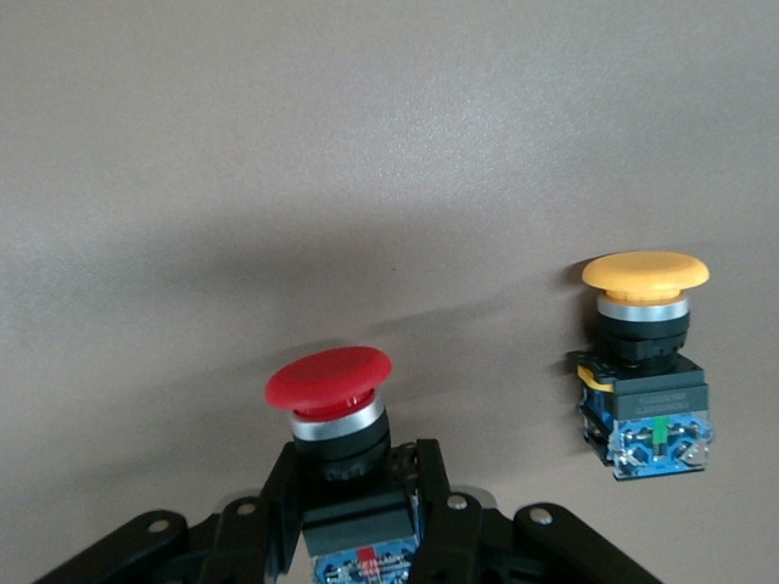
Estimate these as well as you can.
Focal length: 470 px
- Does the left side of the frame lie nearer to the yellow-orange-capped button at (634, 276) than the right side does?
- no
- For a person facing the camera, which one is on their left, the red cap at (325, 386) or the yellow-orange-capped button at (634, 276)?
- the yellow-orange-capped button
